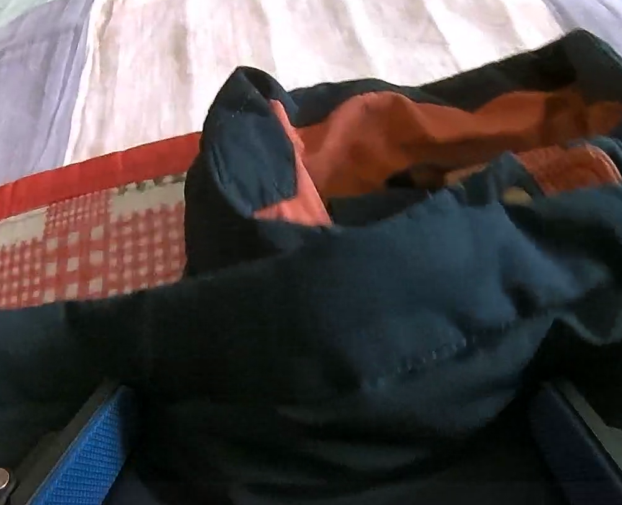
1. i need the depth for the bed at [274, 8]
Looks like 187 mm.
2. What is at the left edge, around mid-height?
It is a red-and-white checked fabric with a red border.
3. I need to know if pixel [82, 112] is closer than 300 mm to the camera. True or false?
true
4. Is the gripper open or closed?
The gripper is open, with its jaws wide apart.
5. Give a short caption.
Dark garment with orange lining below a gripper
